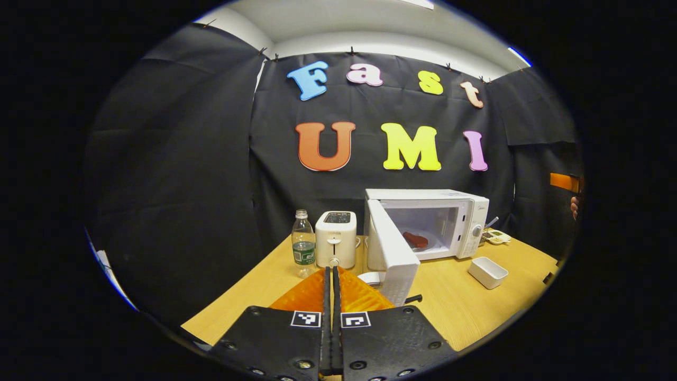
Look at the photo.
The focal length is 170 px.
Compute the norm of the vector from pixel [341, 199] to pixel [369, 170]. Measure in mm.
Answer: 218 millimetres
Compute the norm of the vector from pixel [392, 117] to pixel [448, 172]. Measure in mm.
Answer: 465 millimetres
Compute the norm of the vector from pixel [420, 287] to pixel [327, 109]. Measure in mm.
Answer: 959 millimetres
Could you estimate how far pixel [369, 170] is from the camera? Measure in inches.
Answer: 32.6 inches
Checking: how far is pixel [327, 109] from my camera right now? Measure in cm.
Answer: 81.0 centimetres
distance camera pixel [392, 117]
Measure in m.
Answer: 0.806 metres
